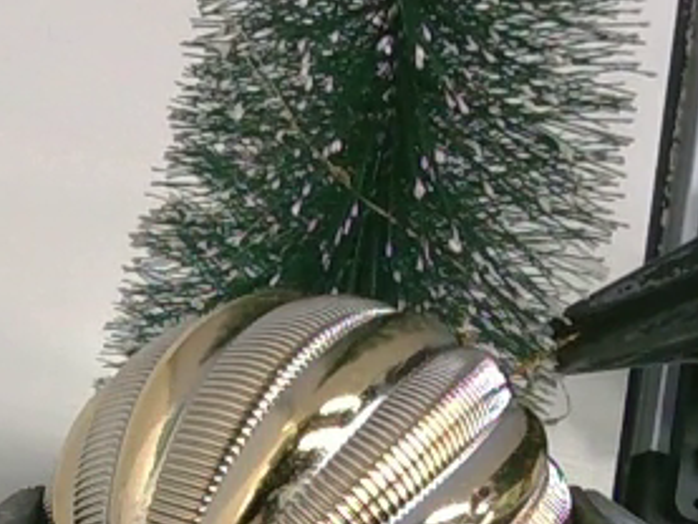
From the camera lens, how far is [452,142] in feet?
0.570

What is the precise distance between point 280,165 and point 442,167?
2.9cm

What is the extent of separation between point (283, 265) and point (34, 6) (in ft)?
1.216

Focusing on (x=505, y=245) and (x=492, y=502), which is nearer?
(x=492, y=502)

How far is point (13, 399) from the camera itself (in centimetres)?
43.4

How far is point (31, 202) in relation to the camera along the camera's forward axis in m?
0.469

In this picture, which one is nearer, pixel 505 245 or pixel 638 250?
pixel 505 245

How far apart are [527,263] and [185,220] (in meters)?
0.066

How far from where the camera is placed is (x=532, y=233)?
17.9 centimetres

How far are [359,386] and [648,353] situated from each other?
0.087m

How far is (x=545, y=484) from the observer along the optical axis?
0.130 metres

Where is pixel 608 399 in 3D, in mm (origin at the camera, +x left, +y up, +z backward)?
(-140, -75, -531)

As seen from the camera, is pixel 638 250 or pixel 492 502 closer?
pixel 492 502

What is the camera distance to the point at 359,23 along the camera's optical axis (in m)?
0.170

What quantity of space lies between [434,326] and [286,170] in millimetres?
55

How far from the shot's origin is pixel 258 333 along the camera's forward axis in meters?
0.130

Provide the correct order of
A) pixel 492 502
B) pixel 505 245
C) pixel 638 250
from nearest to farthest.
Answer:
1. pixel 492 502
2. pixel 505 245
3. pixel 638 250

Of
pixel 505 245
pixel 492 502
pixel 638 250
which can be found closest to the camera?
pixel 492 502

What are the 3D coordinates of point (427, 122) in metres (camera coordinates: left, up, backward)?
(-0.013, 0.023, -0.173)

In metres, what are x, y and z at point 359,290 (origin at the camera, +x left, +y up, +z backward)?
(-0.002, -0.006, -0.186)

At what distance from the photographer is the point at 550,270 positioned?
0.183 meters

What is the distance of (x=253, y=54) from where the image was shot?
17.3 cm

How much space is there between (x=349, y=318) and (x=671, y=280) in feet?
0.258
